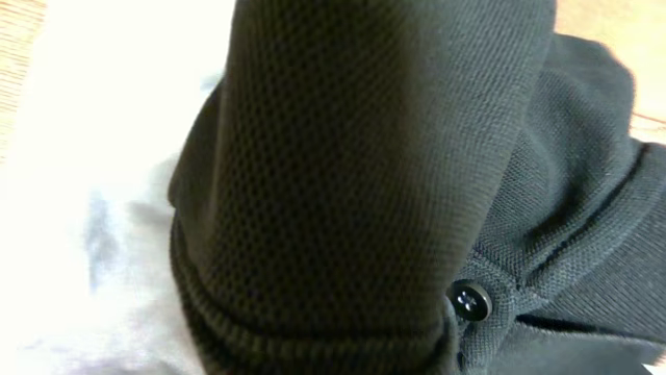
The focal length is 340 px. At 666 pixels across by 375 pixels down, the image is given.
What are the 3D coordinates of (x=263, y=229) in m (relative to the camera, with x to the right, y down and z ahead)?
(-0.012, 0.007, 0.057)

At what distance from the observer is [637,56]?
27.0 cm

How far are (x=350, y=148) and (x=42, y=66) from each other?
27.9 cm

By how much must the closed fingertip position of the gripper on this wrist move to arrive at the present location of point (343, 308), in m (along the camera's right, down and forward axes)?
(0.003, -0.013, -0.038)

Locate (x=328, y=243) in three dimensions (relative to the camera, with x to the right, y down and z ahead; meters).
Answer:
(-0.001, 0.009, 0.058)

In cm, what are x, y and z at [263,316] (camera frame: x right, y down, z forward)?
(-1.2, 2.1, 5.7)

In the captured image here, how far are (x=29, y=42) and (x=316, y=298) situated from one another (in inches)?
12.31

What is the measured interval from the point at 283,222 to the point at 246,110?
20 millimetres

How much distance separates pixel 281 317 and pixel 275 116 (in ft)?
0.110

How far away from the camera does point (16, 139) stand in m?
0.226

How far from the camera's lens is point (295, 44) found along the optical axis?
5.5cm

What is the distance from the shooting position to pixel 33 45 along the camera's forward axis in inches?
9.50

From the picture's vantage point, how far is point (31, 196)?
0.224m

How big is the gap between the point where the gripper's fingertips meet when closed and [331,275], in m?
0.042

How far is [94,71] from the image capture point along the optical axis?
0.769 feet

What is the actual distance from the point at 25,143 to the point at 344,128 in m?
0.273

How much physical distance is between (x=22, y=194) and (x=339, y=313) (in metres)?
0.268

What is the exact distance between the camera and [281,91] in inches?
2.19

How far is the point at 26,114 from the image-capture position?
229mm

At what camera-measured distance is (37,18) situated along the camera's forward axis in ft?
0.809
